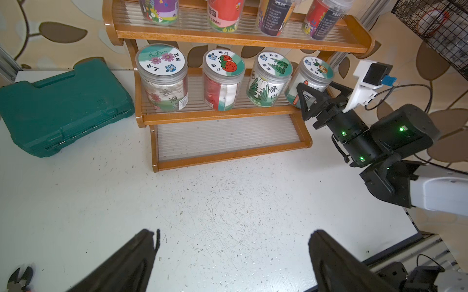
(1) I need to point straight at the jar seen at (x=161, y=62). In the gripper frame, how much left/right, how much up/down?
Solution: Left: 0.123 m, then up: 0.081 m.
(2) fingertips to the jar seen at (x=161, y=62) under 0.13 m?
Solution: No.
